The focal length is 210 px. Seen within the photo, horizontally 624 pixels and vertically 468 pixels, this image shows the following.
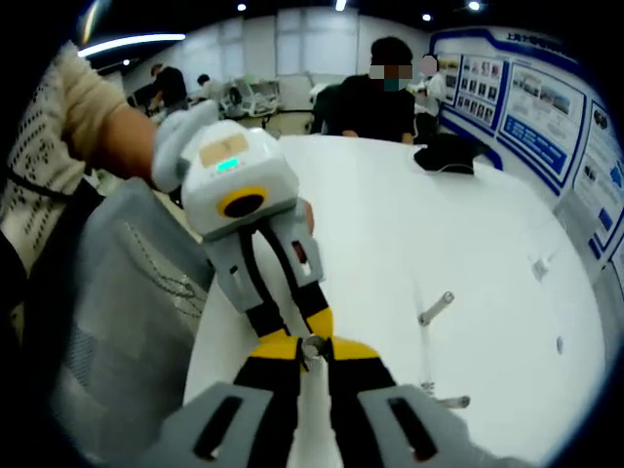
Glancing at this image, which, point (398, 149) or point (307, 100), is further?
point (307, 100)

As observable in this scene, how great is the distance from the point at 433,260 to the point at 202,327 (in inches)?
12.26

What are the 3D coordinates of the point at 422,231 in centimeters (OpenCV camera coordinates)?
(17.3, -1.5, 29.9)

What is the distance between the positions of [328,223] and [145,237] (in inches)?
9.84

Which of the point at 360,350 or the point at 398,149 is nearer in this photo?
the point at 360,350

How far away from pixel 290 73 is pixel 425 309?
14.893 feet

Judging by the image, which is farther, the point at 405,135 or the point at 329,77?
the point at 329,77

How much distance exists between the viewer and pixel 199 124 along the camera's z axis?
0.086 metres

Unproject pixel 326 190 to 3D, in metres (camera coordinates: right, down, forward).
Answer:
(0.019, -0.092, 0.366)

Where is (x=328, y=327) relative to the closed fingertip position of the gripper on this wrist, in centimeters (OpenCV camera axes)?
(0.5, 0.3, 1.9)

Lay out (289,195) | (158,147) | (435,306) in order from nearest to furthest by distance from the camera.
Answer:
(158,147), (289,195), (435,306)

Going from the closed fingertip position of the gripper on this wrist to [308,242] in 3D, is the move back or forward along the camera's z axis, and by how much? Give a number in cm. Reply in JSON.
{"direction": "forward", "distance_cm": 2.6}

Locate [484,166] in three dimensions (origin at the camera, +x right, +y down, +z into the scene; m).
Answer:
(0.664, -0.295, 0.564)

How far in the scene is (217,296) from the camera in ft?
0.715

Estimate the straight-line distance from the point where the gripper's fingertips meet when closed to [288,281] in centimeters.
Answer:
4.9

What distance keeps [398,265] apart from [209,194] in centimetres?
23.8

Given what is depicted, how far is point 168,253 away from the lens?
7.74 inches

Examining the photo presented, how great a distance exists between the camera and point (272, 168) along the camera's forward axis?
91mm

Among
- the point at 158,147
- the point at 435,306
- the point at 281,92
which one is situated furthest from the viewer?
the point at 281,92

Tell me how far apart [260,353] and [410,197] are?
0.378 m

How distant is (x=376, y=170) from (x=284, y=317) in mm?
374

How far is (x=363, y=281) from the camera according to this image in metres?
0.239

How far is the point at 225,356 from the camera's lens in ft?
0.562

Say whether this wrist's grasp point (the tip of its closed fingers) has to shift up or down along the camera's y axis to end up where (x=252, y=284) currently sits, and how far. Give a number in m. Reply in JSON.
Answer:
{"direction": "up", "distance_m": 0.031}

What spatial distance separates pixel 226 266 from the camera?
0.448ft

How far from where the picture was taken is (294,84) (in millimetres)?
3273

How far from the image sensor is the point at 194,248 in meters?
0.226
